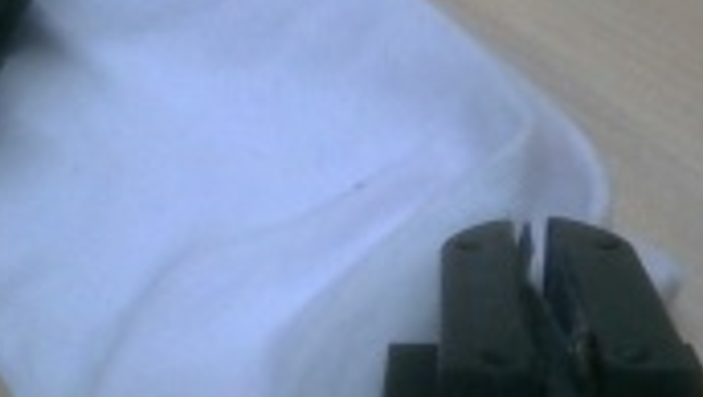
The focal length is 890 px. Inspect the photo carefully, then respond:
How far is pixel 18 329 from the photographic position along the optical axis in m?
0.15

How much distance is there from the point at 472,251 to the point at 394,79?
0.140 feet

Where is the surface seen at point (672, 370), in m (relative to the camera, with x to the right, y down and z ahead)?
(0.026, 0.014, 0.070)

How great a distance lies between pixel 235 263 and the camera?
12.2cm

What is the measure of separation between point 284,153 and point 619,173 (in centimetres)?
5.2

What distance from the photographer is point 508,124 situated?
4.68 inches

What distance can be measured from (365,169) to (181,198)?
3.0cm

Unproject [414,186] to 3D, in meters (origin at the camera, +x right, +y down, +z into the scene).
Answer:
(0.009, -0.002, 0.118)

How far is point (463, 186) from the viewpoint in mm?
117

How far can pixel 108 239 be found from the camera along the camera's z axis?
13.8cm

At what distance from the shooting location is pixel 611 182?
0.14 m

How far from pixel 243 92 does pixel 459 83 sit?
3.7cm

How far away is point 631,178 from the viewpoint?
0.446ft

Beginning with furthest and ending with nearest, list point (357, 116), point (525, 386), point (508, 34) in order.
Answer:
point (508, 34), point (357, 116), point (525, 386)

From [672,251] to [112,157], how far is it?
9.0cm

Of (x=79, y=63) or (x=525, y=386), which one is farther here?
(x=79, y=63)

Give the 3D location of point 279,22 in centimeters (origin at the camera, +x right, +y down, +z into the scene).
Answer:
(-1.1, -2.9, 15.1)

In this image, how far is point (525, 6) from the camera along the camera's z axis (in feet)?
0.49

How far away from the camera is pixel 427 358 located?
0.269 ft

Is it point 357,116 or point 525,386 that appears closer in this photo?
point 525,386

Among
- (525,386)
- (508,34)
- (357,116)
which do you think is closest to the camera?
(525,386)

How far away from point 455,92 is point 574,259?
42 millimetres
